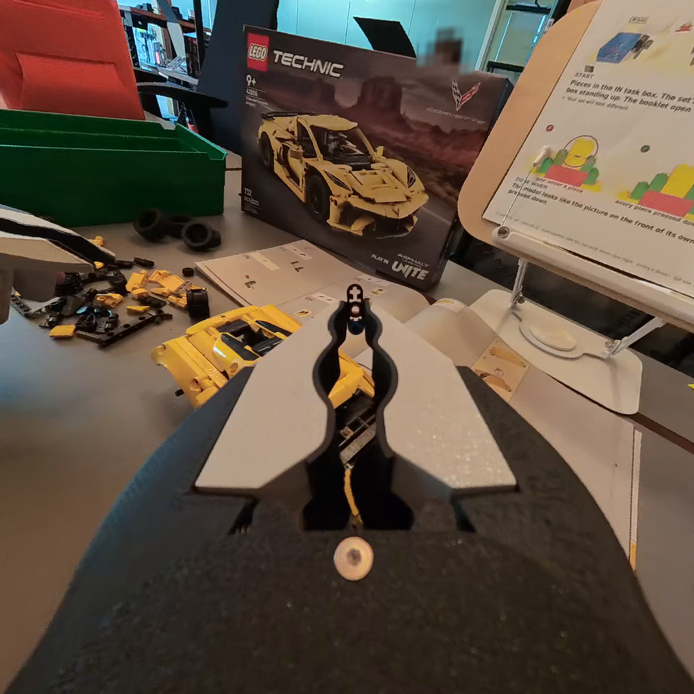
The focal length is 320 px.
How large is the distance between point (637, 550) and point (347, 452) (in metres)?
0.233

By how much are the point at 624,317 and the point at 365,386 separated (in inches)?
98.96

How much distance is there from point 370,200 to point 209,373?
34.9 centimetres

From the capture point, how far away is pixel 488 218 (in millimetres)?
351

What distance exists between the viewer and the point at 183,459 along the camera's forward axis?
0.233 feet

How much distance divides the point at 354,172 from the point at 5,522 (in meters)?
0.484

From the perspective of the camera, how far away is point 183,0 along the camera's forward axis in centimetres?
400.1

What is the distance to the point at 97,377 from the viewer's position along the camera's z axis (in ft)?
0.918

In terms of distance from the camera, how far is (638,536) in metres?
0.243

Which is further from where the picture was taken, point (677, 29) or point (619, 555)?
point (677, 29)

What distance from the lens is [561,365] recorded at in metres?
0.392

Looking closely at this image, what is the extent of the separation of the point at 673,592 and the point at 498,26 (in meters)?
4.383

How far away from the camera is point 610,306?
2.118 metres

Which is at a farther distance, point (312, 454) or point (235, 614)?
point (312, 454)

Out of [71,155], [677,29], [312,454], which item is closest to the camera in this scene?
[312,454]

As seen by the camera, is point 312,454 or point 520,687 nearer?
point 520,687

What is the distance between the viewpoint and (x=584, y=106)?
29.7 cm

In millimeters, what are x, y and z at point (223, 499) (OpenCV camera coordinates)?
(-24, 29, 64)

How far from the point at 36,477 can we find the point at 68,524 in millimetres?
44

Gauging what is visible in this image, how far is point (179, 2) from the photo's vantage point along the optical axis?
13.191 ft

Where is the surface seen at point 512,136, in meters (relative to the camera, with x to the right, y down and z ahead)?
(0.182, -0.230, 0.335)

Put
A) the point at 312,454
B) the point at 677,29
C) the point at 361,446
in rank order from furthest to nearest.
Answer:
1. the point at 677,29
2. the point at 361,446
3. the point at 312,454

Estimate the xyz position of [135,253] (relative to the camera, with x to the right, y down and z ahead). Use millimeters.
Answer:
(-280, -126, 436)
